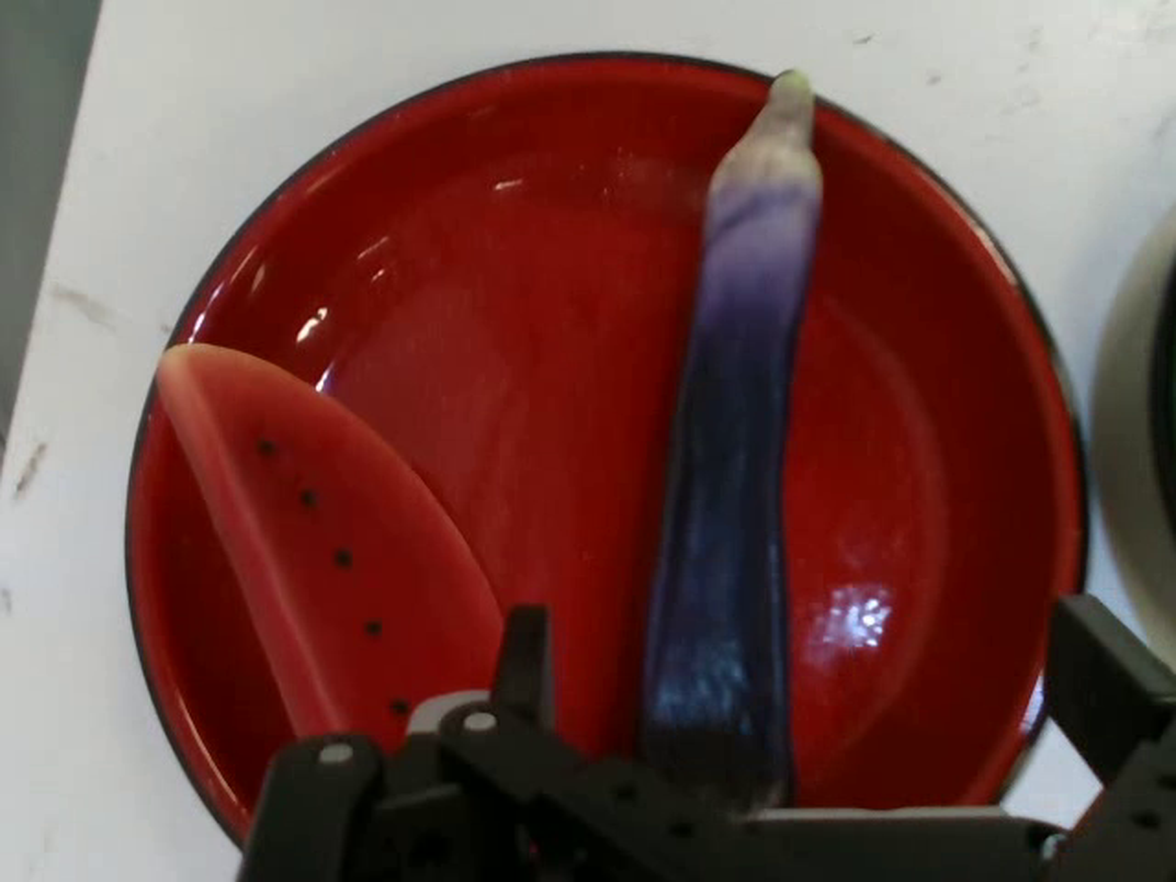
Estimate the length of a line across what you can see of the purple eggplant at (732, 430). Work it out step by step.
Physical span ≈ 16.6 cm
Edge pixels: (714, 791), (747, 131)
Span in the image = √((747 - 714)² + (791 - 131)²) = 661 px
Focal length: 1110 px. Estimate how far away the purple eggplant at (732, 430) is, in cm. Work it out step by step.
Depth = focal length · physical span / span in the image = 1110 · 16.6 / 661 = 27.9 cm
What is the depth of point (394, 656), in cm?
25.4
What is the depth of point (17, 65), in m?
0.633
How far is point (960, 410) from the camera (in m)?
0.293
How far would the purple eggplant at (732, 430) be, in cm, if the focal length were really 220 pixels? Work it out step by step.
Depth = focal length · physical span / span in the image = 220 · 16.6 / 661 = 5.5 cm
